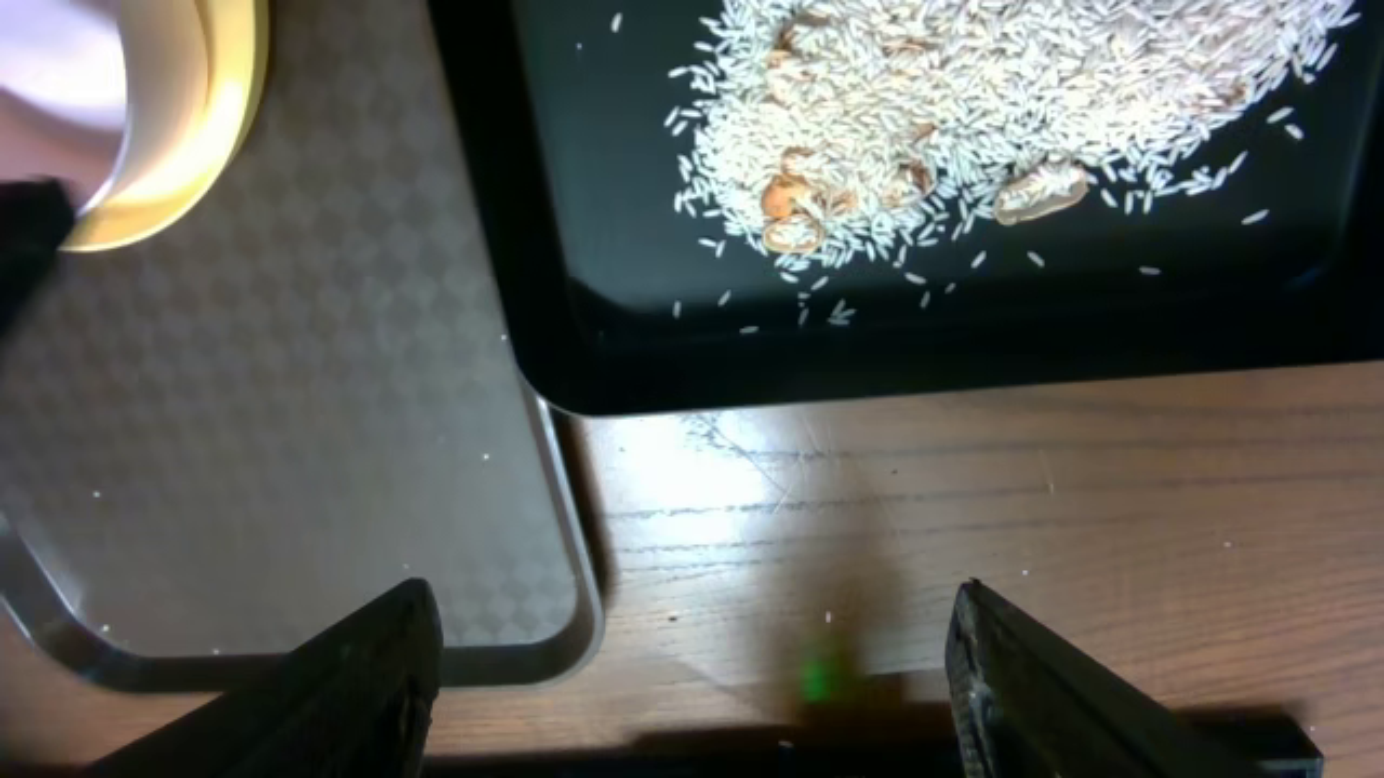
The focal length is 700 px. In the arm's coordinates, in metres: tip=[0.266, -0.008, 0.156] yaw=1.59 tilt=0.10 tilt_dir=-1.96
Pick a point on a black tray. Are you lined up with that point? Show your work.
Black tray: pixel (1261, 294)
Where the gripper would land: (730, 306)
Offset right in the picture ~ 0.172 m
Offset up in the picture ~ 0.011 m
Picture right, in the arm's axes = (cos(yaw), sin(yaw)) = (cos(1.59), sin(1.59)) = (-0.019, 1.000)
Picture up, in the arm's axes = (-sin(yaw), cos(yaw)) = (-1.000, -0.019)
Move = offset right * picture right + offset up * picture up = 0.172 * (-0.019, 1.000) + 0.011 * (-1.000, -0.019) = (-0.014, 0.172) m
New position = tip + move = (0.266, -0.008) + (-0.014, 0.172) = (0.252, 0.164) m
Length of the move = sqrt((-0.014)**2 + 0.172**2) = 0.173 m
Lined up (within 0.02 m)? 0.173 >= 0.02, so no
